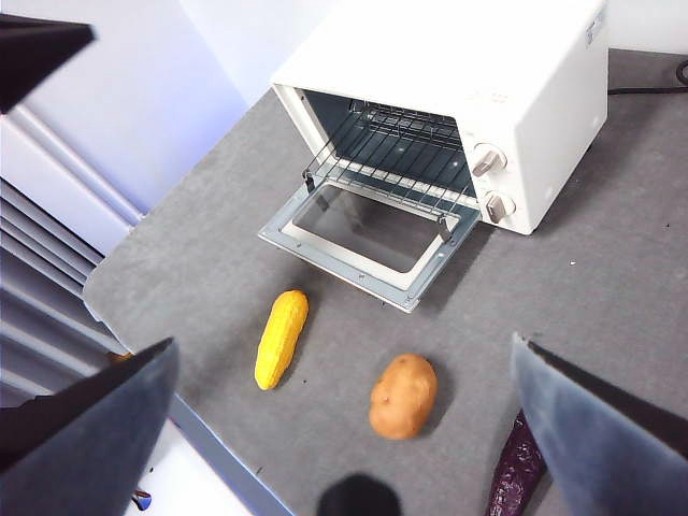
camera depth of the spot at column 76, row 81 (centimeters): 130
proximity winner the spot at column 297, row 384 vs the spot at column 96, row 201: spot at column 297, row 384
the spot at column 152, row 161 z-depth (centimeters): 153
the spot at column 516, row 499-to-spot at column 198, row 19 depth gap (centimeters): 101
